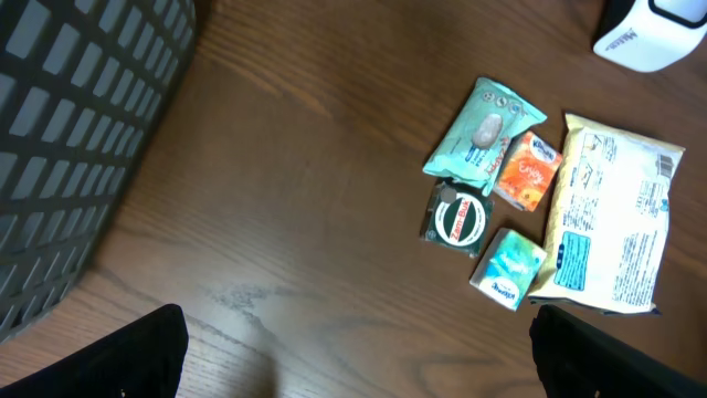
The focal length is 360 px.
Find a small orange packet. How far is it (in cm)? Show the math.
Pixel: (534, 160)
Edges: (508, 202), (544, 142)
Size in the image = √((544 − 508)² + (202 − 142)²) = 70 px
Real size ≈ 7.5 cm
Distance from the camera = focal length × real size / size in the image = 360 × 7.5 / 70 = 38.6 cm
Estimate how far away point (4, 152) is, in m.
0.174
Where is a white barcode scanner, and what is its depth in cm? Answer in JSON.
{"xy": [652, 29], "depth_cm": 37.7}
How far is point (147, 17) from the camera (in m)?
0.244
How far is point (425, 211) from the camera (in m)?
0.396
